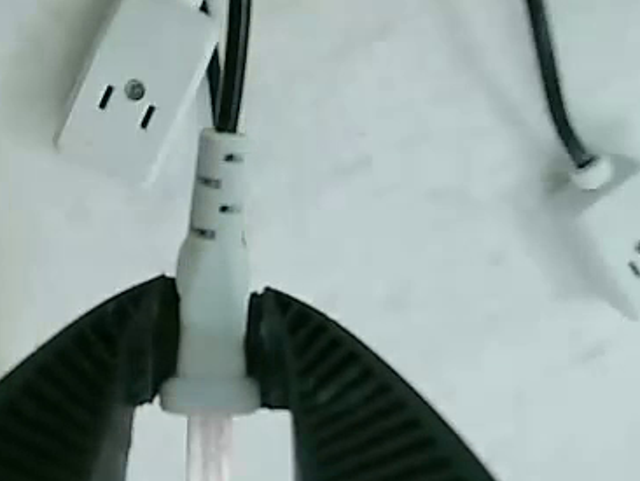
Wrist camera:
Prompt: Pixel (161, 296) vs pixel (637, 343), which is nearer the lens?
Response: Pixel (161, 296).

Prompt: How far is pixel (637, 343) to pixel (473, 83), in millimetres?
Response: Approx. 113 millimetres.

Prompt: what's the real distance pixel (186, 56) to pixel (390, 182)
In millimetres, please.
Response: Approx. 75 millimetres.

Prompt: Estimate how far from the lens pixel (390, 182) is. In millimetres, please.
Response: Approx. 244 millimetres.

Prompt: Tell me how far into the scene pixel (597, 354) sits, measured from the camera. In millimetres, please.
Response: Approx. 282 millimetres.

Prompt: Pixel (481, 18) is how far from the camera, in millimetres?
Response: Approx. 234 millimetres.

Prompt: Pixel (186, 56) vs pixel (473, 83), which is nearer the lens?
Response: Pixel (186, 56).

